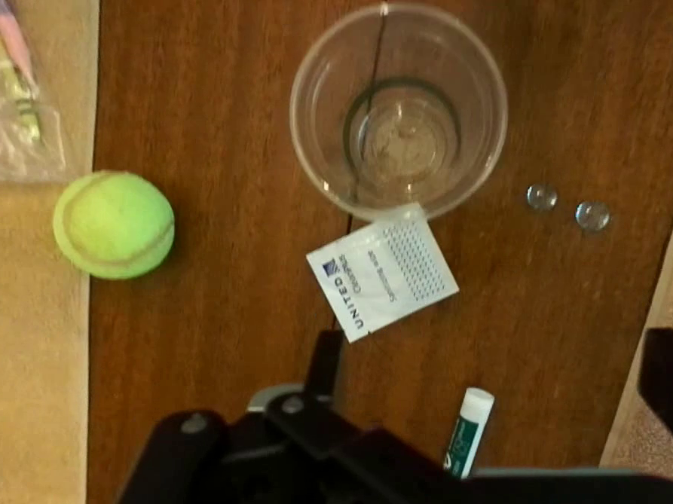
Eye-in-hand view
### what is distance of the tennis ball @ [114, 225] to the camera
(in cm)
31.5 cm

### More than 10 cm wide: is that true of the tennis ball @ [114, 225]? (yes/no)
no

